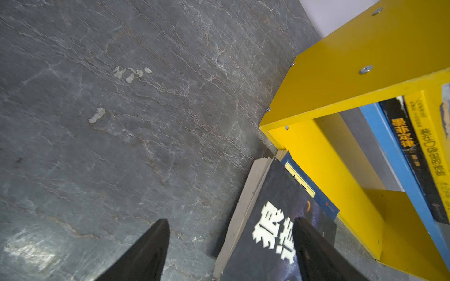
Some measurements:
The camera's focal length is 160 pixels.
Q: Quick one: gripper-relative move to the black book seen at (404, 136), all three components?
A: 17.4 cm to the right / 2.0 cm up / 7.7 cm forward.
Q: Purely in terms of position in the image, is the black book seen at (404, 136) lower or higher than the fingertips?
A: Higher.
